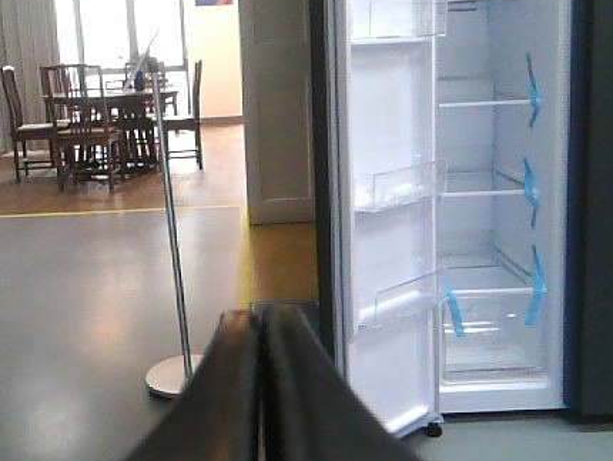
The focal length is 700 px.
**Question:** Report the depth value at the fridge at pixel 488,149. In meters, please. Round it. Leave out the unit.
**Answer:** 2.4

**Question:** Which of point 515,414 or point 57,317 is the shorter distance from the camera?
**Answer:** point 515,414

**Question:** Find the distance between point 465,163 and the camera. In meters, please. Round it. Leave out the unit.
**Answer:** 2.4

